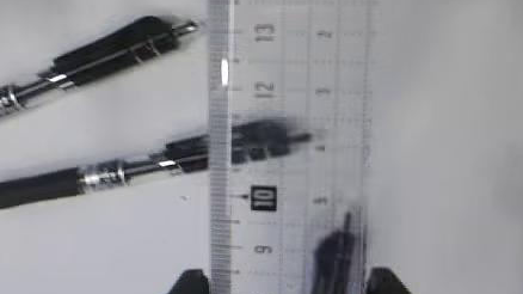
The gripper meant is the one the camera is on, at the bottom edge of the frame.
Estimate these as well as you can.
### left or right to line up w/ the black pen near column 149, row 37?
left

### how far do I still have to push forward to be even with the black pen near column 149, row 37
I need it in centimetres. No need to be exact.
13

